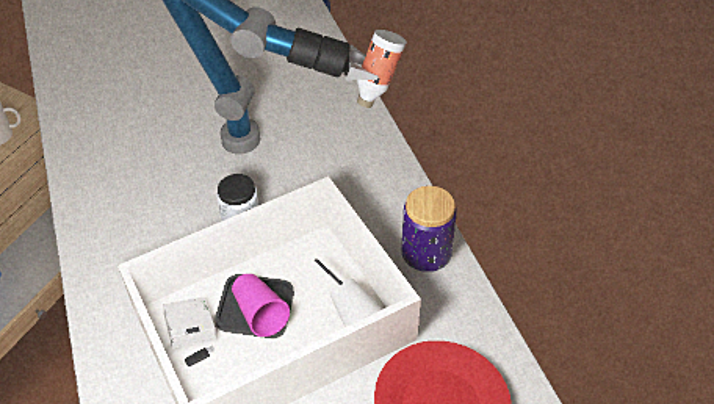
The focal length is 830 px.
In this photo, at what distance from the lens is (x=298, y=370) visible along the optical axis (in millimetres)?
1272

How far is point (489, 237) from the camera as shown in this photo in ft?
8.329

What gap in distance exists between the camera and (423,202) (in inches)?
55.84

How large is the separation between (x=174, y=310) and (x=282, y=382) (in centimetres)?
24.5

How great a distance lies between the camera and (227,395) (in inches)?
47.88

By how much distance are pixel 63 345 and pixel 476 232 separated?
125.2 centimetres

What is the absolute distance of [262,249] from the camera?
59.54 inches

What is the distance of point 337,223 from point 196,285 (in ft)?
0.909

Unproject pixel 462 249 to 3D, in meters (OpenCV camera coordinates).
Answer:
(0.189, 0.085, 1.530)

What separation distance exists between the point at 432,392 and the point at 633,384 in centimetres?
107.4

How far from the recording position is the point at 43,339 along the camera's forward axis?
90.59 inches

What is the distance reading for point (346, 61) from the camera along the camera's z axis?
1453 millimetres

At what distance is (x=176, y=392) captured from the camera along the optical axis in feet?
3.969

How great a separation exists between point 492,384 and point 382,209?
1.329 feet

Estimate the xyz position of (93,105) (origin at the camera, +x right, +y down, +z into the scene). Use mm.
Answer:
(-586, -213, 1791)

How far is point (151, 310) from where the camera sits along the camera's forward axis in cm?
143.9

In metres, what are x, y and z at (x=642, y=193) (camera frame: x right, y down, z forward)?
(0.876, -0.029, 2.650)

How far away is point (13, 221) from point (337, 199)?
122.3 centimetres
